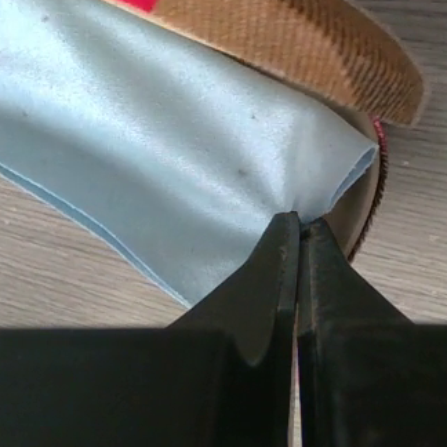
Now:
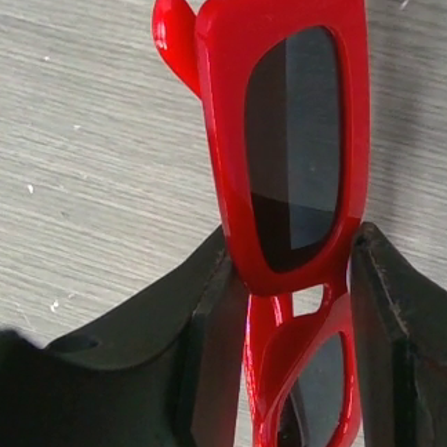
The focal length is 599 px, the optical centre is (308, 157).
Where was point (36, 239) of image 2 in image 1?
hidden
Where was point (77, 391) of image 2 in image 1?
on the gripper
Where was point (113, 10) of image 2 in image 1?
out of view
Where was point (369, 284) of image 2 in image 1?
on the gripper
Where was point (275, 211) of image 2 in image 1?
moved
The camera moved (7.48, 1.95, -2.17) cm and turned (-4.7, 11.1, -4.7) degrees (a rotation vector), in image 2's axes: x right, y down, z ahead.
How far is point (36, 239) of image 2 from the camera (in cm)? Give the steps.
Match in image 1: hidden, so can't triangulate
Depth ≈ 22.3 cm
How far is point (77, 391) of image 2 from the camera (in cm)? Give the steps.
Match in image 1: it moves with the camera, so can't triangulate
Depth ≈ 4.4 cm
